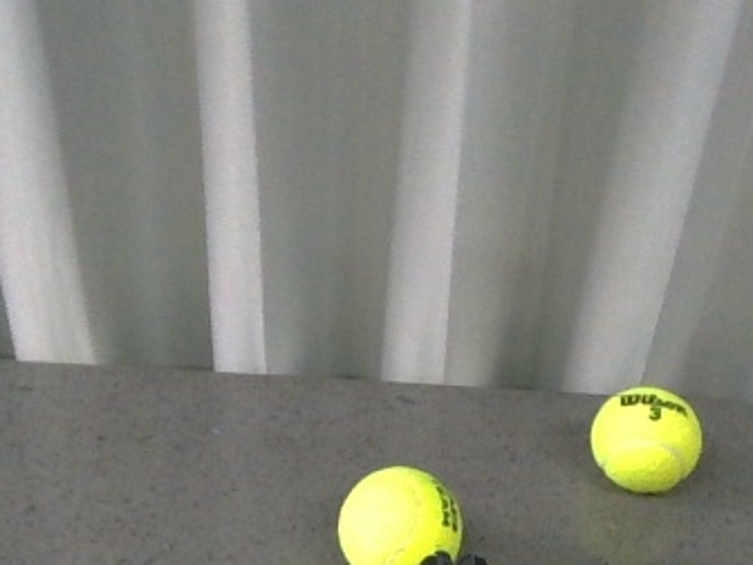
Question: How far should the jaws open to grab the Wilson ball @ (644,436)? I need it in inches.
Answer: 2.6

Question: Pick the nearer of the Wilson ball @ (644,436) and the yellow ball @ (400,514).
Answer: yellow ball

